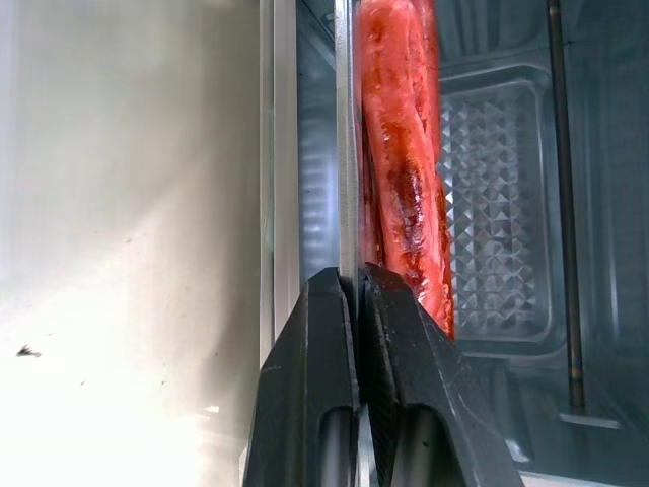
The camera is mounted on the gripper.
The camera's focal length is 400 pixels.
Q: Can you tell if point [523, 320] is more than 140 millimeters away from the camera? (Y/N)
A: Y
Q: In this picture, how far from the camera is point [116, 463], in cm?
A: About 14.9 centimeters
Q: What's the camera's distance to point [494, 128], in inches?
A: About 10.9 inches
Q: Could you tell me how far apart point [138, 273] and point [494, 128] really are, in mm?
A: About 245 millimeters
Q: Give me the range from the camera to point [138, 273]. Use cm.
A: About 16.5 centimeters
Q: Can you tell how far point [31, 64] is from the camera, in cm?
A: About 13.1 centimeters
